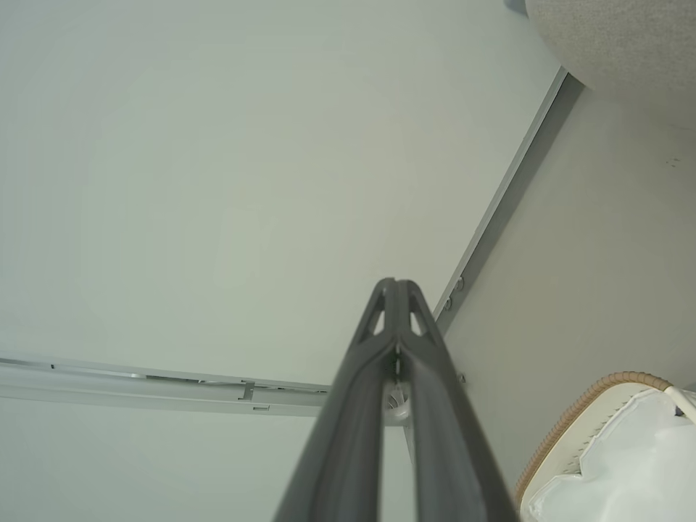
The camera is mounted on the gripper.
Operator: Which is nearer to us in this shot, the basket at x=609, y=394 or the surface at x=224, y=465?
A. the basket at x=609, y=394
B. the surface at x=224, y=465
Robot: A
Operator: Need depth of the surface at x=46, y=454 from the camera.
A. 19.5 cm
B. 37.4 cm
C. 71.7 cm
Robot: C
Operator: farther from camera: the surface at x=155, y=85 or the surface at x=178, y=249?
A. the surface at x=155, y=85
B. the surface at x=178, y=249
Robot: B
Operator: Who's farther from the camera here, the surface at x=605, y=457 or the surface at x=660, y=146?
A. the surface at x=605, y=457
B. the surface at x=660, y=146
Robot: B
